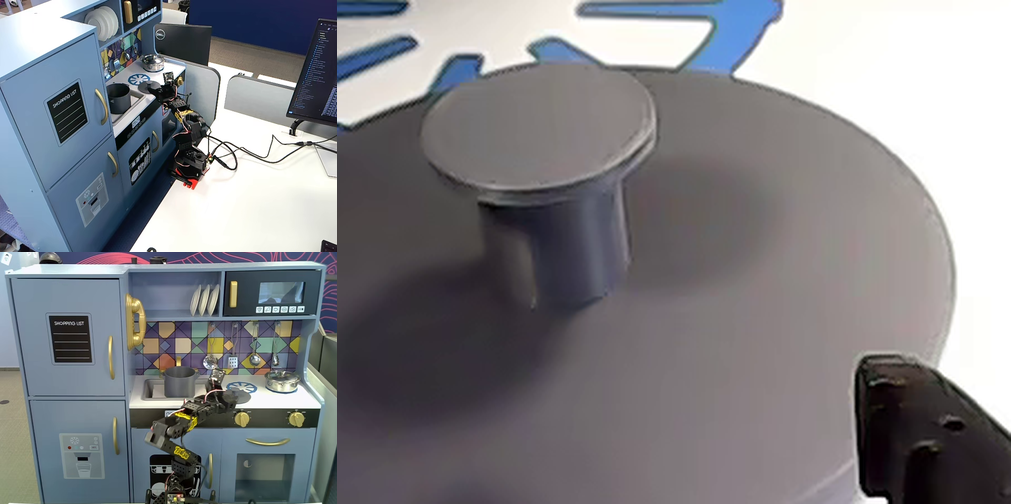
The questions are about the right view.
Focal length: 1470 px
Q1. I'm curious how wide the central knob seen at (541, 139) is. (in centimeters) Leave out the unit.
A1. 2.2

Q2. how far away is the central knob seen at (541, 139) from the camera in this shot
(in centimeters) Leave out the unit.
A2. 16.1

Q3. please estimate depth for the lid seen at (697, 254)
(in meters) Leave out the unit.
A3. 0.176

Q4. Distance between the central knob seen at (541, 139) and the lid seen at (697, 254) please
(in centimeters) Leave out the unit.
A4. 2.7

